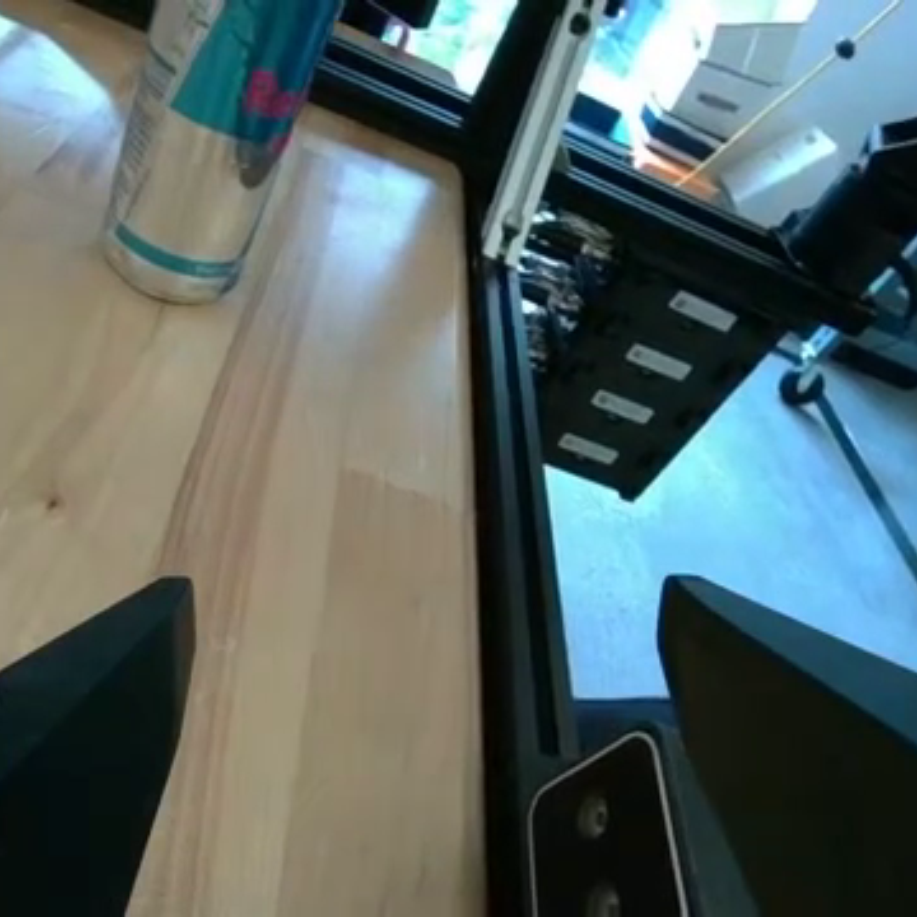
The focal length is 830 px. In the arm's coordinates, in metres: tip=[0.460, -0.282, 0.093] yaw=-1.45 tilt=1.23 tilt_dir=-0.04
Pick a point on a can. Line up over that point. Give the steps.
Can: pixel (235, 49)
Going straight down, the gripper lands at: (209, 883)
Error right in the image ≈ -0.045 m (as if seen from straight overhead; perspective puts the point's pixel right of the landing spot)
Error up in the image ≈ 0.199 m
Image right, in the arm's axes = (cos(yaw), sin(yaw)) = (cos(-1.45), sin(-1.45)) = (0.121, -0.993)
Image up, in the arm's axes = (-sin(yaw), cos(yaw)) = (0.993, 0.121)
Move = error right * image right + error up * image up = -0.045 * (0.121, -0.993) + 0.199 * (0.993, 0.121) = (0.192, 0.069) m
Goal = tip + move = (0.460, -0.282) + (0.192, 0.069) = (0.652, -0.213) m
Length of the move = sqrt(0.192^2 + 0.069^2) = 0.204 m
Already lined up (within 0.02 m)? 0.204 >= 0.02, so no
